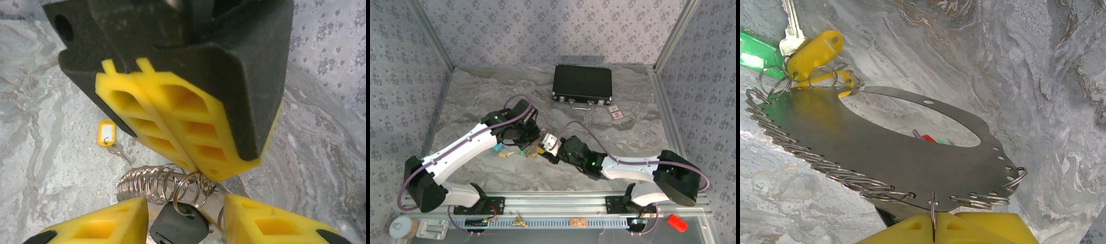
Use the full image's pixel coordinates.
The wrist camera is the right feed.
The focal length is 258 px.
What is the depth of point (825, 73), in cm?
20.8
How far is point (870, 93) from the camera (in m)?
0.23
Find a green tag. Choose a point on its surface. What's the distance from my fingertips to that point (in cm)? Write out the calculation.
Where the fingertips would meet: pixel (931, 227), depth ~ 9.3 cm
Green tag: pixel (745, 48), depth ~ 17.6 cm
Ahead = object depth - fingertip depth = 17.6 - 9.3 = 8.3 cm
Right of the fingertips ~ -12.7 cm
Down from the fingertips ~ -9.2 cm
Straight-line distance = sqrt(ahead**2 + right**2 + down**2) = sqrt(8.3**2 + (-12.7)**2 + (-9.2)**2) = 17.7 cm
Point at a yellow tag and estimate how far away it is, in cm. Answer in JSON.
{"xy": [812, 48], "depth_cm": 19.1}
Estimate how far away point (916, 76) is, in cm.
24.6
